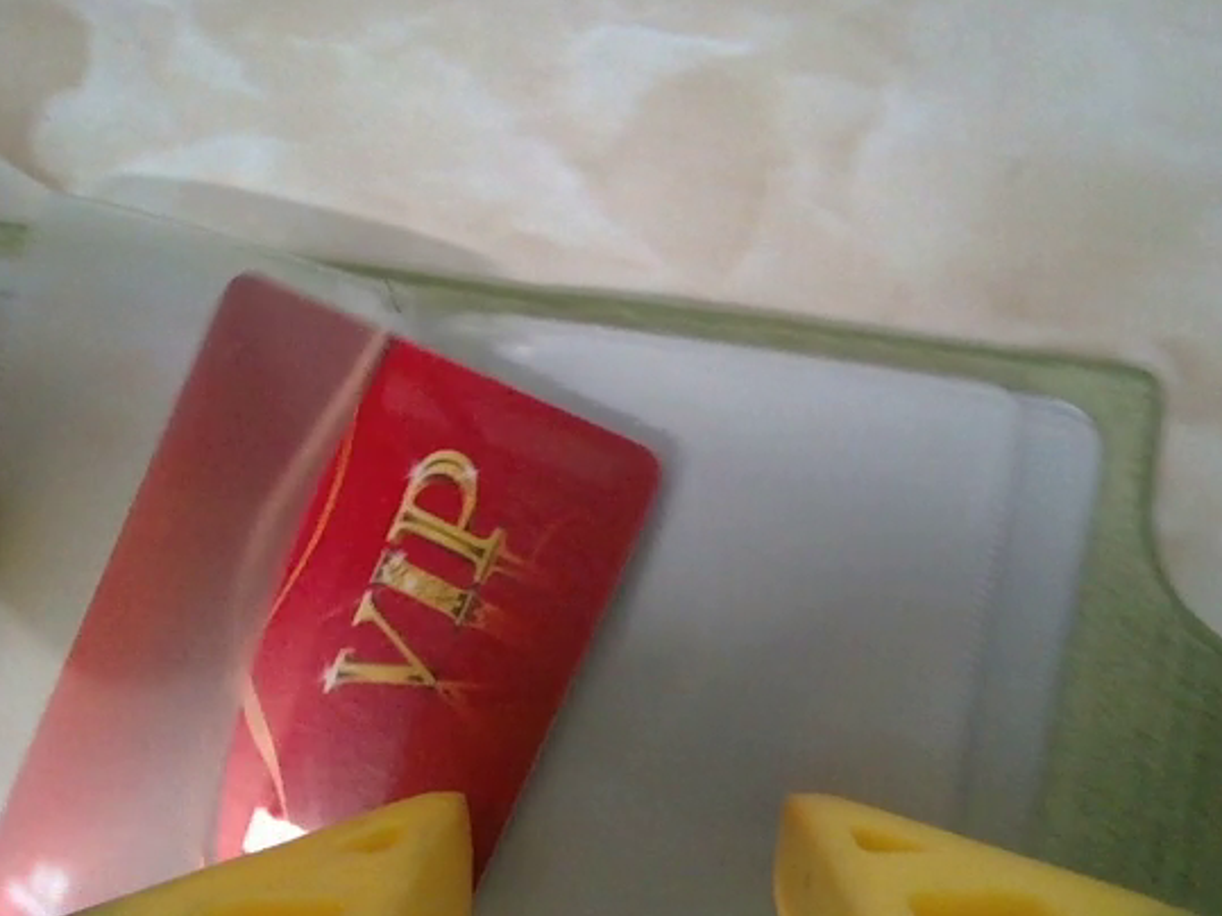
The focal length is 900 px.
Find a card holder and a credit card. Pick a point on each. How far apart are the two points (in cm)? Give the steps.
Card holder: pixel (1136, 701), depth: about 9.5 cm
Credit card: pixel (425, 608), depth: about 9.6 cm
Gap across the image: about 7.7 cm
Depth gap = 9.6 - 9.5 = 0.1 cm
Total distance = sqrt(gap across the image^2 + depth gap^2) = sqrt(7.7^2 + 0.1^2) = 7.7 cm
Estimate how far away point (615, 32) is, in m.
0.110
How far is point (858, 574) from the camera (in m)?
0.101
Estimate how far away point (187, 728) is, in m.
0.100
